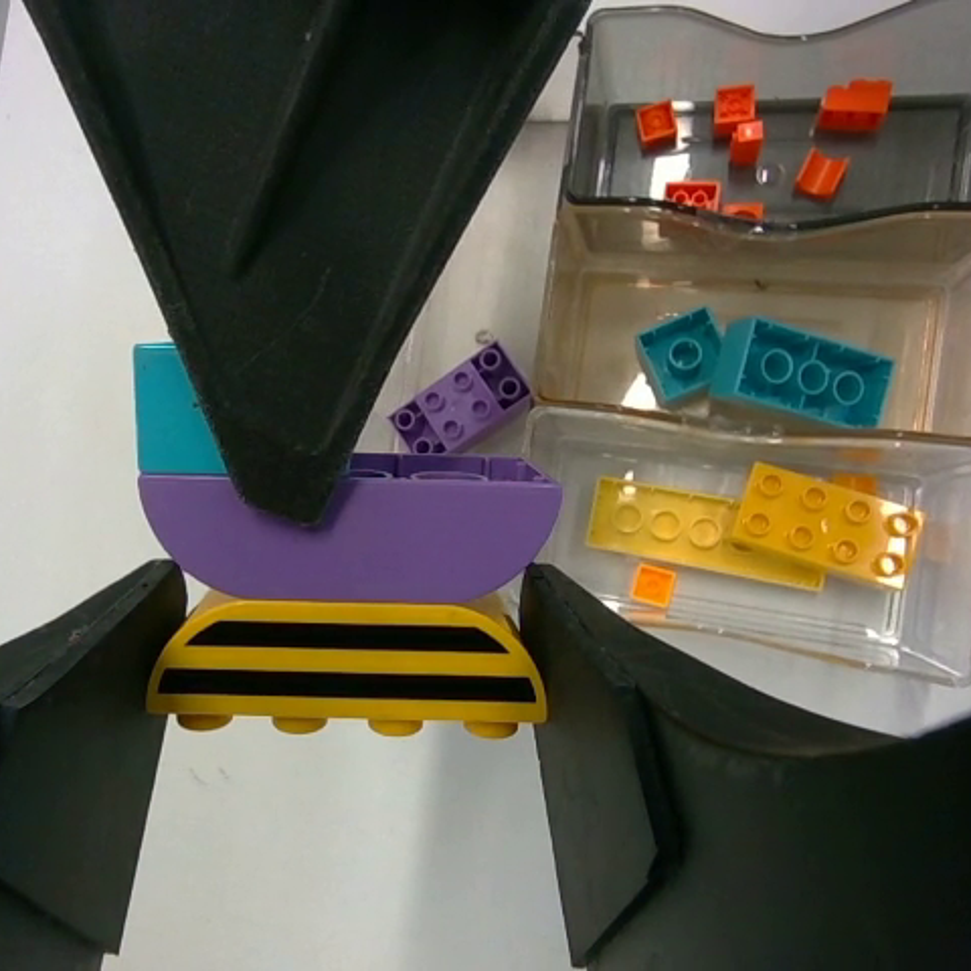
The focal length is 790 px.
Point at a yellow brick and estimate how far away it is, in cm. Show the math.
Position in the image: (664, 524)
Opposite edges: (702, 569), (717, 496)
Apparent size = √((717 - 702)² + (569 - 496)²) = 75 px
Real size ≈ 3.2 cm
Distance = focal length · real size / apparent size = 790 · 3.2 / 75 = 33.7 cm
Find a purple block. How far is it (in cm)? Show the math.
Position in the image: (421, 526)
Opposite edges: (149, 523), (550, 531)
Apparent size = √((550 - 149)² + (531 - 523)²) = 401 px
Real size ≈ 6.0 cm
Distance = focal length · real size / apparent size = 790 · 6.0 / 401 = 11.8 cm
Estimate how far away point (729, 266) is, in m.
0.342
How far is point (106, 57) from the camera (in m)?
0.082
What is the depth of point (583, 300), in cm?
36.6
